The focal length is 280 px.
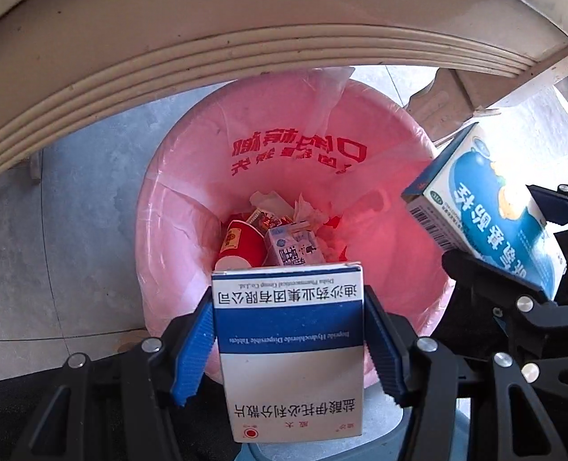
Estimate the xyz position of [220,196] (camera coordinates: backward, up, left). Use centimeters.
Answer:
(-31.9, 4.0, 7.6)

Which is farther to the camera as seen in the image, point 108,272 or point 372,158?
point 108,272

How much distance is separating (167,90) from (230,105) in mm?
103

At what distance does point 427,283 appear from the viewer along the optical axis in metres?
0.21

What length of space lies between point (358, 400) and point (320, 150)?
0.26 metres

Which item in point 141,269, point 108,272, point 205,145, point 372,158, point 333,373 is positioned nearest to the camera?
point 333,373

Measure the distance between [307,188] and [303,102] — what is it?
17.0 cm

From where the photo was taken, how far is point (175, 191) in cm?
20.3

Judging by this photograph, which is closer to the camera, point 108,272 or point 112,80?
point 112,80

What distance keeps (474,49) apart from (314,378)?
7.58 inches

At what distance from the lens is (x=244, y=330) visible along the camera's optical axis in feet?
0.34

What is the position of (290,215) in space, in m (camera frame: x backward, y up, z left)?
(-0.422, 0.023, -0.011)

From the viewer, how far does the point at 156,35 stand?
2.59 inches

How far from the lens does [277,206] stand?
1.364 feet

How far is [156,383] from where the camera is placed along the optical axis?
0.06 meters

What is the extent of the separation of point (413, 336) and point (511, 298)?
0.05 m

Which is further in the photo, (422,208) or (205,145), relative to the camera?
(205,145)

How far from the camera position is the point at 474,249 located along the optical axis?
9.9 centimetres

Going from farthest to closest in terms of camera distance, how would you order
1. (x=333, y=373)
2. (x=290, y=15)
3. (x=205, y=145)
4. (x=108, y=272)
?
(x=108, y=272), (x=205, y=145), (x=333, y=373), (x=290, y=15)

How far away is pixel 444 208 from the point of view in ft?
0.33

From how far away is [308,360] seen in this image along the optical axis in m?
0.10

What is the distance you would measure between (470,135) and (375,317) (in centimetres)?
9.9

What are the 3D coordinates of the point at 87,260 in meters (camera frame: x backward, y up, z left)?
(-0.405, -0.057, 0.356)
